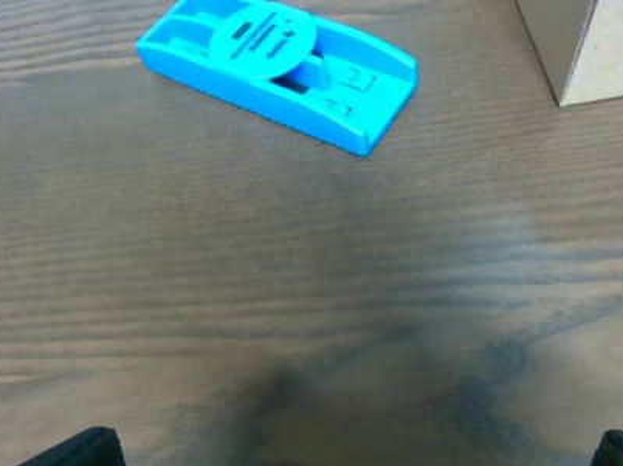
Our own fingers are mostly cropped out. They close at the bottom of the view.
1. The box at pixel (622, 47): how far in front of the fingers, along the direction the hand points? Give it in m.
About 0.163m.
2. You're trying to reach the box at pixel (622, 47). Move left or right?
My answer: right.
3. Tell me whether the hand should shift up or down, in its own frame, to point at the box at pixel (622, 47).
Shift up.
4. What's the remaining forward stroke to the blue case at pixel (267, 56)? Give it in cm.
Roughly 18.7cm.
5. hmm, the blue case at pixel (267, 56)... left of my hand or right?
Left, judging by the image.
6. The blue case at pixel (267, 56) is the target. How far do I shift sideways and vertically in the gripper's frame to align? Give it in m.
Move 0.040m to the left and 0.062m up.
